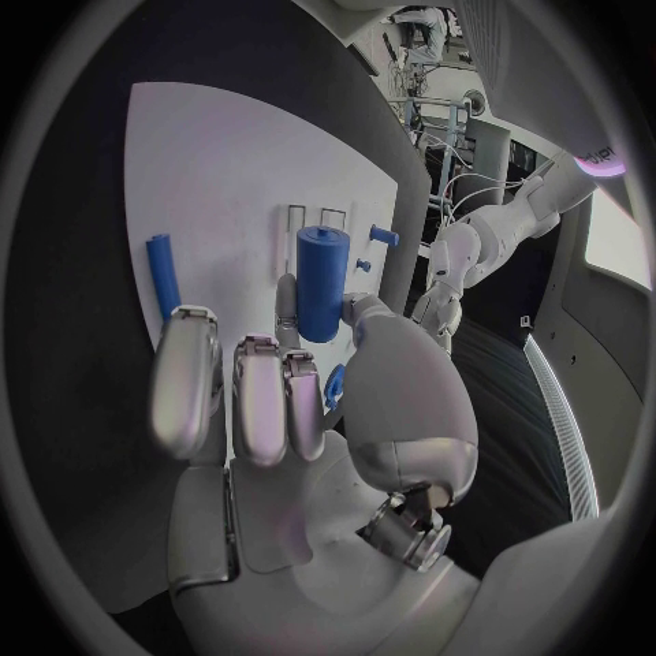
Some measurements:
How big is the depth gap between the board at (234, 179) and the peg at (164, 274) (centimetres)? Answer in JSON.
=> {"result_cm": 2.5}
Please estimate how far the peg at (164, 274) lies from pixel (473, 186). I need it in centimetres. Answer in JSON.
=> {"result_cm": 182.3}
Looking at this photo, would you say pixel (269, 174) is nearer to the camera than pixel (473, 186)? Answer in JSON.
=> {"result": true}
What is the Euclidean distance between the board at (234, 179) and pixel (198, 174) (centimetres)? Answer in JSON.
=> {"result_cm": 2.6}
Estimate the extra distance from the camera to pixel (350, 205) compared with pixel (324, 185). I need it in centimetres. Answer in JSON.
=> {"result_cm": 4.2}
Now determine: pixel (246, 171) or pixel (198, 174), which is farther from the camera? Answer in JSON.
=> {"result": "pixel (246, 171)"}
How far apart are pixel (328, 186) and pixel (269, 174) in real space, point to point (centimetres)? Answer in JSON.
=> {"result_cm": 7.3}
